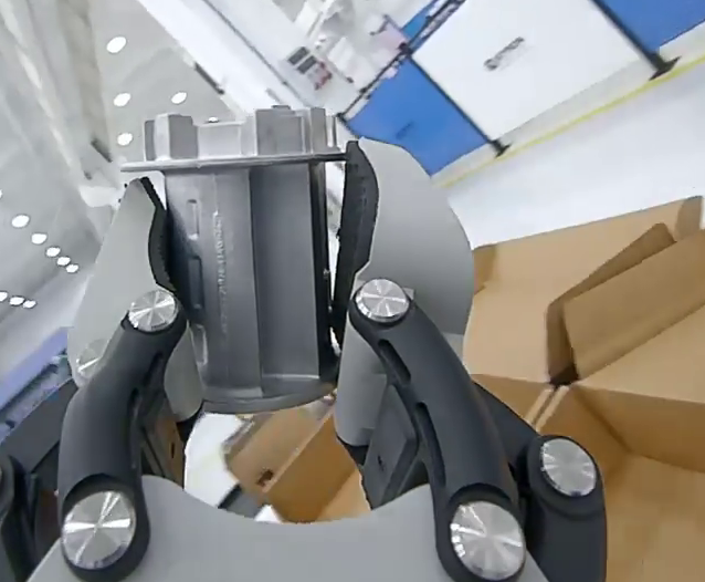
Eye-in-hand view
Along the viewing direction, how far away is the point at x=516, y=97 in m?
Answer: 3.86
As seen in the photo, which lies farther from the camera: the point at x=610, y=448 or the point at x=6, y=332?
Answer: point at x=6, y=332
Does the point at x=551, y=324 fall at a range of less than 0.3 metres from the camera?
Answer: Nope
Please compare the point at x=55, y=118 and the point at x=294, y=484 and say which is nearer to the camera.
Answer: point at x=294, y=484
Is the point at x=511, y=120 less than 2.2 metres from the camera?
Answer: Nope
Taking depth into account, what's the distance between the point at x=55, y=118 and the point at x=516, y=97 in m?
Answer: 3.86
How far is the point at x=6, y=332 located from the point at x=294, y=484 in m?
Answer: 6.13
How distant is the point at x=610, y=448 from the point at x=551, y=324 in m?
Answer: 0.10
